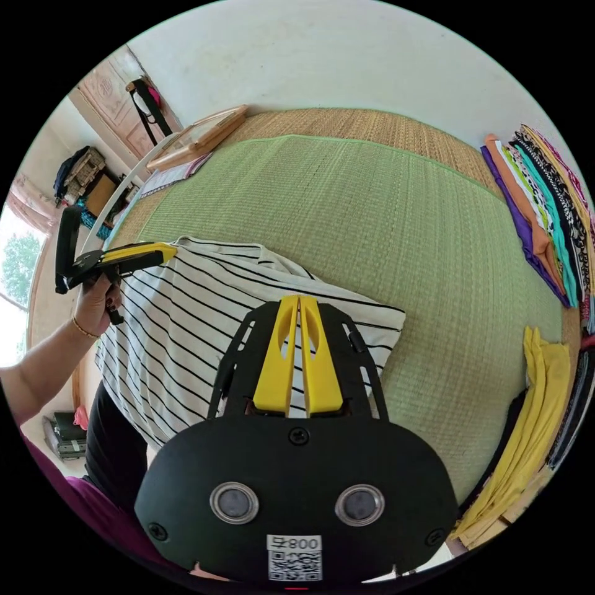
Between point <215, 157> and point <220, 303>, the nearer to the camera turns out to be point <220, 303>.
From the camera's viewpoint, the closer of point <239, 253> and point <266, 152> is point <239, 253>.
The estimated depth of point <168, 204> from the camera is 42.3 centimeters.
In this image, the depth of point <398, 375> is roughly 20.5 centimeters.
